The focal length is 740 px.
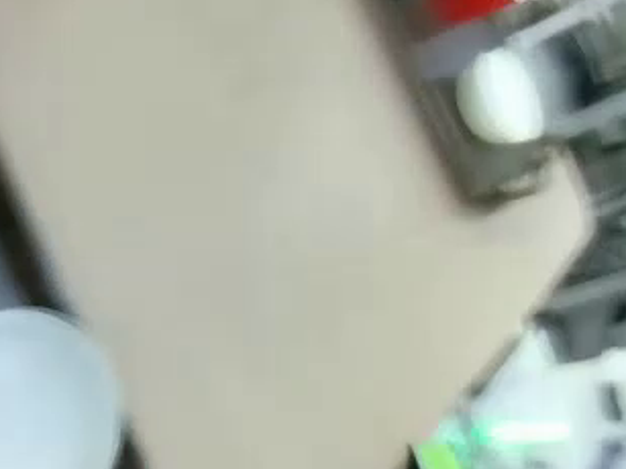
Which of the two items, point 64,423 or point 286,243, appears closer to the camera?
point 64,423

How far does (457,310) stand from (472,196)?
0.135 m

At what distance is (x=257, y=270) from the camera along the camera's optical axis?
556mm

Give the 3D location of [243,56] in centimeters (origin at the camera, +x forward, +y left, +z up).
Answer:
(59.6, 5.5, 14.7)

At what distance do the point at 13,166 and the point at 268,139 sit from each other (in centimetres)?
22.7

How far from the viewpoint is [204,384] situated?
19.65 inches

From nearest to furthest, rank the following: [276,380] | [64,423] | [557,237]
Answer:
[64,423], [276,380], [557,237]

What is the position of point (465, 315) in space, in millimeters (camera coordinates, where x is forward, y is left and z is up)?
(717, -152, -79)

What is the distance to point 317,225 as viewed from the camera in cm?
61.3

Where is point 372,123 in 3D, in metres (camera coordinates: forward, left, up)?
(0.702, -0.058, 0.105)

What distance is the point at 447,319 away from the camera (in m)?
0.696

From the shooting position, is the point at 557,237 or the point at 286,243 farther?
the point at 557,237

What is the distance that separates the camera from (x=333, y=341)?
592 millimetres

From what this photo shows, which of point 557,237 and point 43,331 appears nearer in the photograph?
point 43,331

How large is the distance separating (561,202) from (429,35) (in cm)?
29.8

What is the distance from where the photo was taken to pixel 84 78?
484 millimetres

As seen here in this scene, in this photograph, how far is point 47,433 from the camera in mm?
402

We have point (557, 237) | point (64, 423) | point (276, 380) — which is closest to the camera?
point (64, 423)

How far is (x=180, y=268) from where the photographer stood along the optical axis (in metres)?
0.506

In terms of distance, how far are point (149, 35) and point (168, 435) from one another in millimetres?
293

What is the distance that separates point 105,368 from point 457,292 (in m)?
0.401

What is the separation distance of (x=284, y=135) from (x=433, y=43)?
0.816 feet

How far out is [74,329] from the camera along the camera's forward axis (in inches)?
16.62
